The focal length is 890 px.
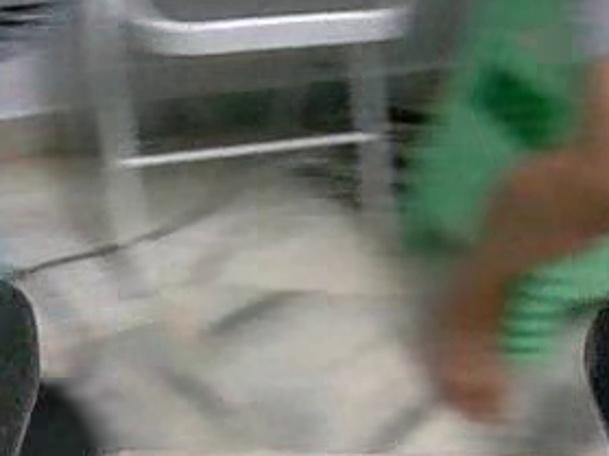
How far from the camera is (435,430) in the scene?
1108 mm

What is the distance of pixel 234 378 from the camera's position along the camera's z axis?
1137 millimetres

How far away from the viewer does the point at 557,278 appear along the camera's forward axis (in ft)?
3.82

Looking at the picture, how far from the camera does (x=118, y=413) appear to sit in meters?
1.06

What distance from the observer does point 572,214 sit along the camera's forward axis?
93.8cm

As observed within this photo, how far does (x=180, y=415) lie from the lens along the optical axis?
1.07m

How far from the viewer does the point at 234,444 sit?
1.05 meters

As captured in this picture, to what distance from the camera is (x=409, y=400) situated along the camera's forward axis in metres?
1.15

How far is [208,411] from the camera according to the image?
108.4cm
